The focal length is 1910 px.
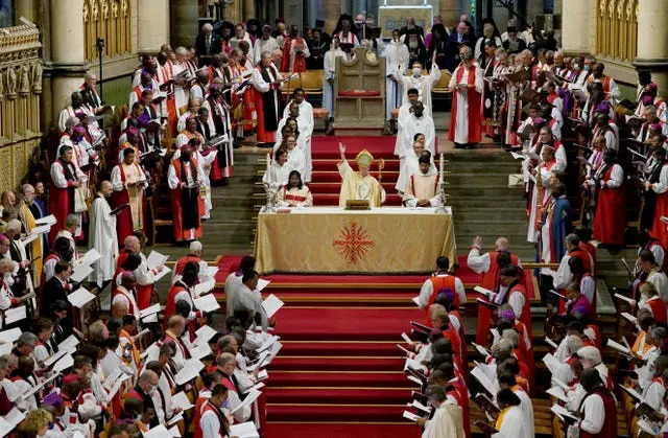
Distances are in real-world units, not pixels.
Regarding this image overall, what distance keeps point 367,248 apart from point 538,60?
6770mm

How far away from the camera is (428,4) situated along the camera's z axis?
140 ft

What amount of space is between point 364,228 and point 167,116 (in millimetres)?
5270

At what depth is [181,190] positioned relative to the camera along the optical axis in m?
24.8

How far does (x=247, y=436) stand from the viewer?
56.1 ft

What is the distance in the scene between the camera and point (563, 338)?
64.8 feet

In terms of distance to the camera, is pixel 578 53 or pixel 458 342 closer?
pixel 458 342

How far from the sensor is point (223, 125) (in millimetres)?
26797

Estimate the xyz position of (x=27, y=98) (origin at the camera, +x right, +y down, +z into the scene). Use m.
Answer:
(-4.17, -1.63, 26.00)

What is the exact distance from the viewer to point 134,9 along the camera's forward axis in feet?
104

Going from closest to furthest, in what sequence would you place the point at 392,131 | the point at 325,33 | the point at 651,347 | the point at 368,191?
the point at 651,347 < the point at 368,191 < the point at 392,131 < the point at 325,33

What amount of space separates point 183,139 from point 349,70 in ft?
12.9

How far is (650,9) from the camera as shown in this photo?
87.7 ft

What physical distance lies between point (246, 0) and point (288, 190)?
19.2m

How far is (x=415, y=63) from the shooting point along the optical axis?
28.0m

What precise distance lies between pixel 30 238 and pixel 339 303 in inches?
152

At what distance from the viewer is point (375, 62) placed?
28391mm

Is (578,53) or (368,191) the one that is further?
(578,53)

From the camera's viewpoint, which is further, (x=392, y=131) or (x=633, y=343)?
(x=392, y=131)

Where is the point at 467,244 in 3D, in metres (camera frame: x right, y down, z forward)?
(1.77, 0.33, 25.45)

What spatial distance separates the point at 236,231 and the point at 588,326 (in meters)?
6.88

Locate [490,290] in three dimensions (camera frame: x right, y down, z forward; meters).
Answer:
(1.77, 0.81, 21.73)

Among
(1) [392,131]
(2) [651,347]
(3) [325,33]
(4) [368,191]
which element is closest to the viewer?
(2) [651,347]
